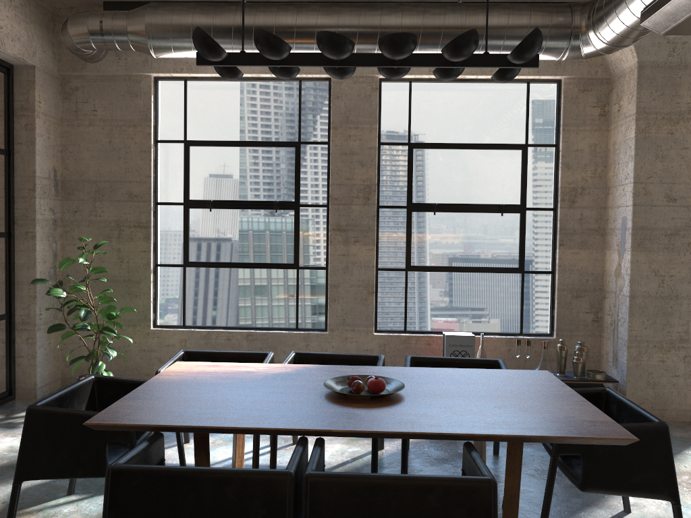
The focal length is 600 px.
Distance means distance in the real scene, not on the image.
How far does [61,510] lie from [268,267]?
3060 millimetres

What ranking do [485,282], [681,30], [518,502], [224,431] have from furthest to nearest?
1. [485,282]
2. [681,30]
3. [518,502]
4. [224,431]

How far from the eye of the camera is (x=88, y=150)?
19.6 feet

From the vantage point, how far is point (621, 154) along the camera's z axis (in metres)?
5.50

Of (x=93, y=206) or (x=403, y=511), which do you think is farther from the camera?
(x=93, y=206)

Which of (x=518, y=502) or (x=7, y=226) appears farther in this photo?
(x=7, y=226)

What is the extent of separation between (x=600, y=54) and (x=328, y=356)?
344cm

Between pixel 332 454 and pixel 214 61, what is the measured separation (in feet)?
9.22

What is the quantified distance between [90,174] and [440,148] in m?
3.50

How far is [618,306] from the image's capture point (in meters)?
5.49

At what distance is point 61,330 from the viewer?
18.0 ft

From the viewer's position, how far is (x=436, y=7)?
513 centimetres

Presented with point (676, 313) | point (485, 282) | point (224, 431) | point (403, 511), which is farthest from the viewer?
point (485, 282)

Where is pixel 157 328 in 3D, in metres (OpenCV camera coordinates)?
(-1.90, 0.71, 6.05)

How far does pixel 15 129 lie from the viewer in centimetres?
556

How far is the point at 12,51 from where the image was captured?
5.17 metres

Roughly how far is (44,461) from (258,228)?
11.2 ft

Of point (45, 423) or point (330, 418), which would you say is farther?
point (45, 423)

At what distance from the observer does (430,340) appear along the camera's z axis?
5.93 metres

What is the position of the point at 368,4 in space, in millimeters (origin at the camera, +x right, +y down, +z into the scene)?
(202, -2206, 5183)

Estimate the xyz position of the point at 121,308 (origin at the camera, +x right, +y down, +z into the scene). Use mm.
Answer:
(-2047, 454, 5475)

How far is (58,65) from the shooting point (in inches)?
232

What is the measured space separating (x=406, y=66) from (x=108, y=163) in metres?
3.90
